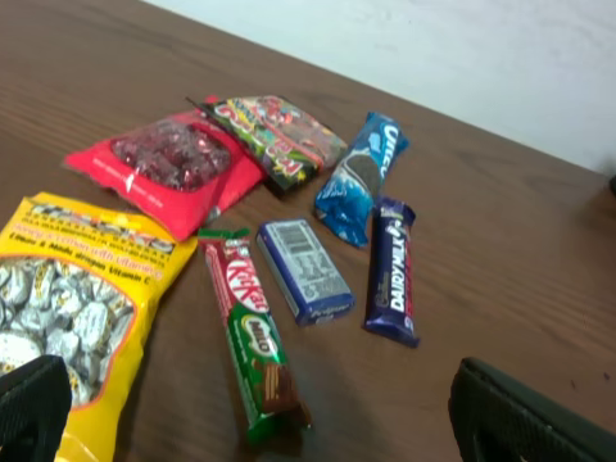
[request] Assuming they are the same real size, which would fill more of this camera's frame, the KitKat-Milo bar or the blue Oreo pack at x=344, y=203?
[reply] The KitKat-Milo bar.
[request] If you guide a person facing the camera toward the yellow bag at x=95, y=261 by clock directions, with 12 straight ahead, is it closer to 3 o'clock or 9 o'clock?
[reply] 3 o'clock.
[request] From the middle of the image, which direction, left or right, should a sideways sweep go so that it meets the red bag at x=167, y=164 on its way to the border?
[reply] Left.
